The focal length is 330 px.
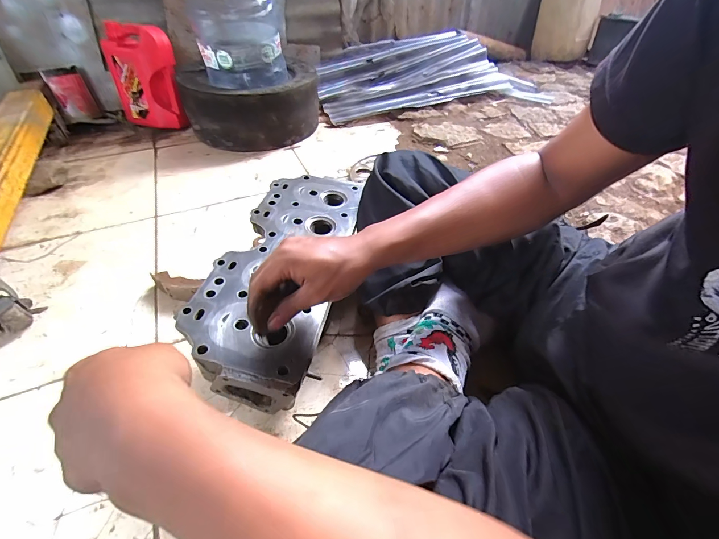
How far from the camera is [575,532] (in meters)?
0.217

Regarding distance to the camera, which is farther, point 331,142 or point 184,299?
point 331,142

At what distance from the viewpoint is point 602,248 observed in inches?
16.99

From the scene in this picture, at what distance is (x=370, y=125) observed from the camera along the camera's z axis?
1.231 m

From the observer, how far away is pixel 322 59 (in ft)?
4.448

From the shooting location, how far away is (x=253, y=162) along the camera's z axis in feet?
3.269

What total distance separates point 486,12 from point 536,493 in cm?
219.5

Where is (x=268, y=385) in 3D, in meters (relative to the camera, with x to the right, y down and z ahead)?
(-0.100, 0.127, 0.360)

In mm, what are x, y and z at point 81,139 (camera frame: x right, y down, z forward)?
(-851, -398, 1009)

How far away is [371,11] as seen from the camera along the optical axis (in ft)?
4.785

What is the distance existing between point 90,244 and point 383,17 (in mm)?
1536

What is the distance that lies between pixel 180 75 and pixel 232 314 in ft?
3.233

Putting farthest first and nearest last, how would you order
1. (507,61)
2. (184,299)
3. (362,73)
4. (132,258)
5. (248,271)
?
(507,61)
(362,73)
(132,258)
(184,299)
(248,271)

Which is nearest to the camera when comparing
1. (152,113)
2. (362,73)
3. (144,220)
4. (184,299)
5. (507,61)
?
(184,299)

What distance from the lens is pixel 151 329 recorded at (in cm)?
56.8

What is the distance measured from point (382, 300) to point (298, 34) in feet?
4.229

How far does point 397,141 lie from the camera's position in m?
1.161

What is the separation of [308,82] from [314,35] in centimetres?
45.1

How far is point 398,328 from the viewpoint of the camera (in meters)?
0.463

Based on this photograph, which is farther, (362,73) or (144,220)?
(362,73)

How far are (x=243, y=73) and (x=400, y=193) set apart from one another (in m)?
0.791

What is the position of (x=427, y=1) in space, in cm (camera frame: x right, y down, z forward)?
(32.4, -127.7, 157.1)
